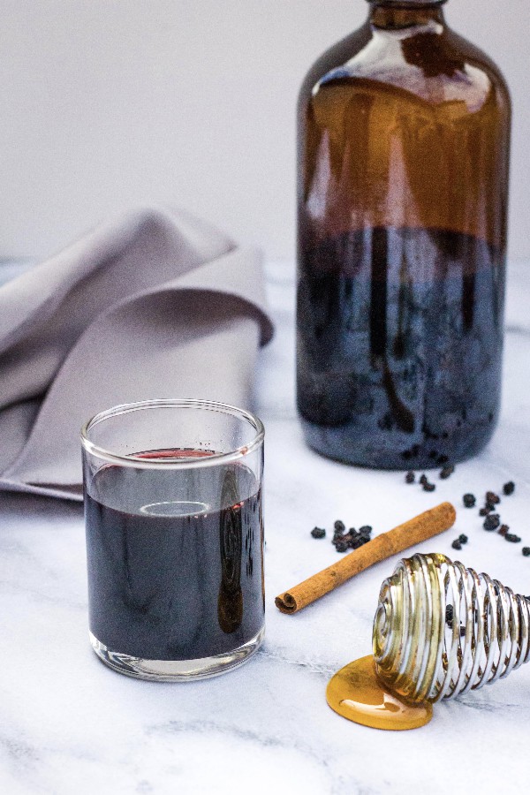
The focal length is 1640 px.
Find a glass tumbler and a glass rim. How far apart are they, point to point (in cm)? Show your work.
Glass tumbler: pixel (174, 537), depth ≈ 51.3 cm
Glass rim: pixel (172, 461), depth ≈ 50.6 cm
Gap across the image ≈ 2.4 cm
Depth gap = 51.3 − 50.6 = 0.7 cm
Total distance = √(gap across the image² + depth gap²) = √(2.4² + 0.7²) = 2.5 cm
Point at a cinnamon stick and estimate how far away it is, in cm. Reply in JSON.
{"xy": [368, 557], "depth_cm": 59.1}
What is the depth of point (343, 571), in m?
0.581
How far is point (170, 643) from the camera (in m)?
0.522
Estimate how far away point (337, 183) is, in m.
0.651
